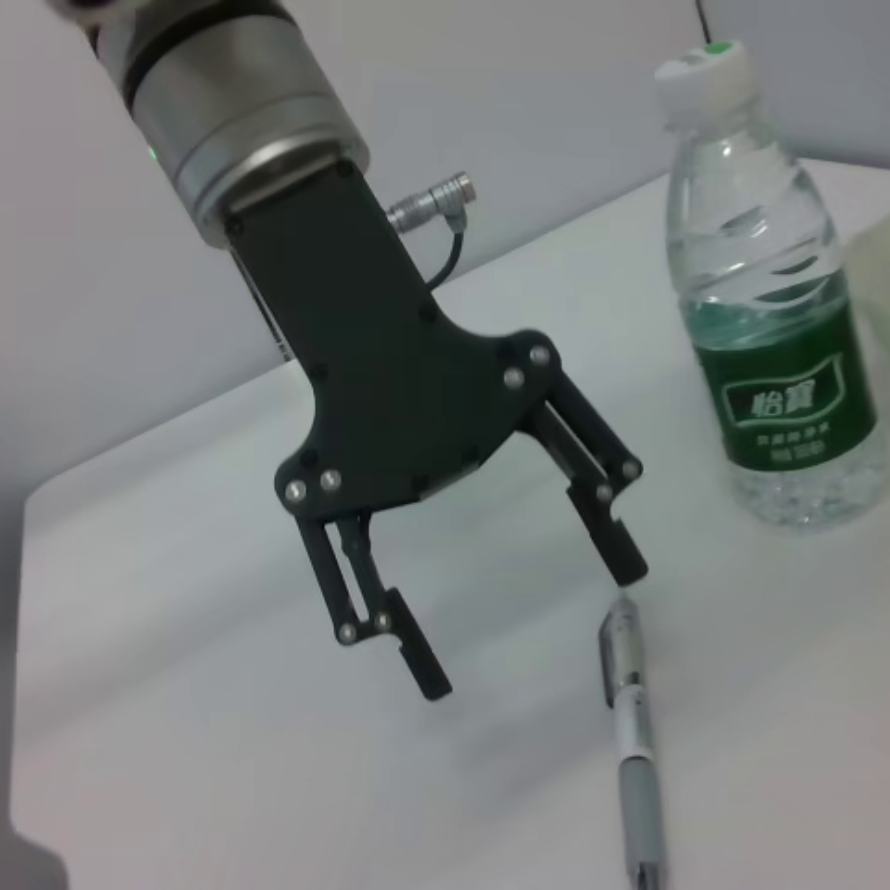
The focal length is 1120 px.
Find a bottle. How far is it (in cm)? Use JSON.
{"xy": [753, 240], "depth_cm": 38.2}
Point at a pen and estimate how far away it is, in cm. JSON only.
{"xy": [622, 648], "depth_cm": 39.8}
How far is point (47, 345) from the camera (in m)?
0.79
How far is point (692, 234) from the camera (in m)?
0.39
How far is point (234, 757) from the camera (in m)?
0.44
